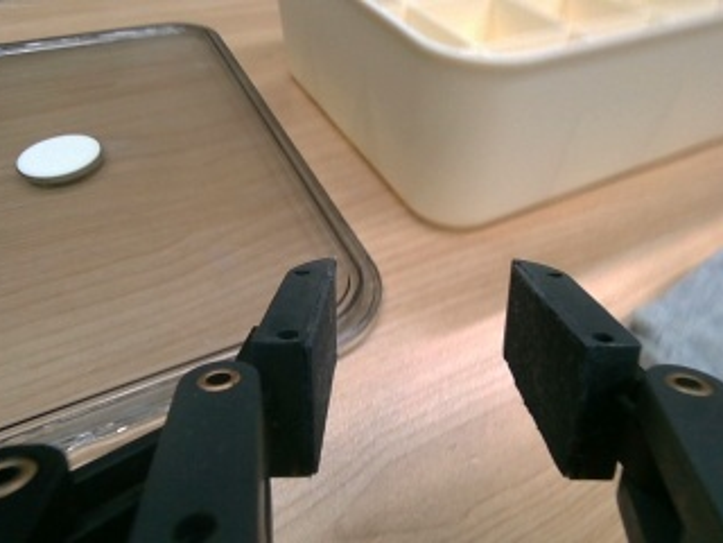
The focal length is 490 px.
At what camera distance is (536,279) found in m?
0.092

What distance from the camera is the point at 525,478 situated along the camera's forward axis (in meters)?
0.138

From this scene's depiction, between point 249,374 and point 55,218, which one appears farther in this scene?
point 55,218

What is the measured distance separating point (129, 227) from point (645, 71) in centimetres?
21.4

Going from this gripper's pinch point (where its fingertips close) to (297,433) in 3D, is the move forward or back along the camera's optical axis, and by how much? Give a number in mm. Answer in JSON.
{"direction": "back", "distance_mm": 36}

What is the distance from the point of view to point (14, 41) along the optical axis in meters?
0.330

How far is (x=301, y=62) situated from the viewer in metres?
0.270

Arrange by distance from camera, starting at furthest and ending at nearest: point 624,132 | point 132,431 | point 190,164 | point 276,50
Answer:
point 276,50 > point 190,164 > point 624,132 > point 132,431

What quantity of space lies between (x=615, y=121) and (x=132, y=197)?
0.687ft

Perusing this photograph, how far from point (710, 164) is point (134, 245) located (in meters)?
0.276

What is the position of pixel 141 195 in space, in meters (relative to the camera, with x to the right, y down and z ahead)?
(-0.099, -0.034, 0.222)

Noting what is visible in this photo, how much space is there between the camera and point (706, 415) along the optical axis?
6.0 centimetres

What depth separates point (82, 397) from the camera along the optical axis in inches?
6.06

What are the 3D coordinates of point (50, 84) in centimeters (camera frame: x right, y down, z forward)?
(-18.1, -10.9, 29.0)

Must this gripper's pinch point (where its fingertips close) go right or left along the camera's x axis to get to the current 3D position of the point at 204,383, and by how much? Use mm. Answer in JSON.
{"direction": "left", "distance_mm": 35}

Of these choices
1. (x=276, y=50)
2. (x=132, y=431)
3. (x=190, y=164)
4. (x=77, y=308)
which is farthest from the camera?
(x=276, y=50)

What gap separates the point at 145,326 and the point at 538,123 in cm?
15.7

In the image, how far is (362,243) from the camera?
0.668 feet

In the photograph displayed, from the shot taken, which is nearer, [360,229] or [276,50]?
[360,229]

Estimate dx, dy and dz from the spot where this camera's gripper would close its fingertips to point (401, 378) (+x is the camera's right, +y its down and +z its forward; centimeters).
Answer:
(0.0, 2.8, 4.8)

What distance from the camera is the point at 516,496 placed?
0.443 ft

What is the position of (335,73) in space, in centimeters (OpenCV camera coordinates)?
(-1.2, -9.3, 23.1)

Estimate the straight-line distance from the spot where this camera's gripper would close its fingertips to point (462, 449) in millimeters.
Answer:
57

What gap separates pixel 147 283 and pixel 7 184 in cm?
10.0

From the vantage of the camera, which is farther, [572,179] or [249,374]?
[572,179]

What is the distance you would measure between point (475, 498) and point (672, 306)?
0.108m

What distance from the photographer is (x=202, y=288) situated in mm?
186
